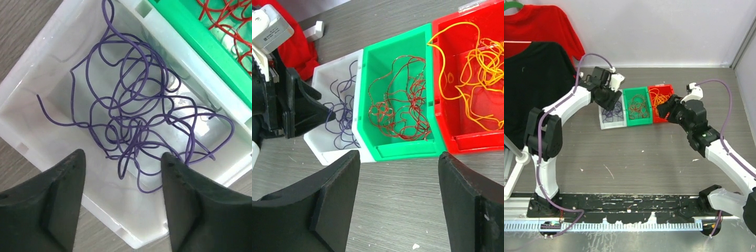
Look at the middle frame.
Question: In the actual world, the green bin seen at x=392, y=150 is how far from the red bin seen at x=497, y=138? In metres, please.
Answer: 0.146 m

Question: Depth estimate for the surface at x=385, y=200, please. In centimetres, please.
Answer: 36.6 cm

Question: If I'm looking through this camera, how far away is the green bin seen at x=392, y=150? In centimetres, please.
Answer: 33.5 cm

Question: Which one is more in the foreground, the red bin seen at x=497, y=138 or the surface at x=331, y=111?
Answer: The red bin seen at x=497, y=138

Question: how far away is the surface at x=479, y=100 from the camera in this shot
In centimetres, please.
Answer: 30.9 cm

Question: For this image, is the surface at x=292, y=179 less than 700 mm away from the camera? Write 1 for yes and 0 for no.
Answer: 1

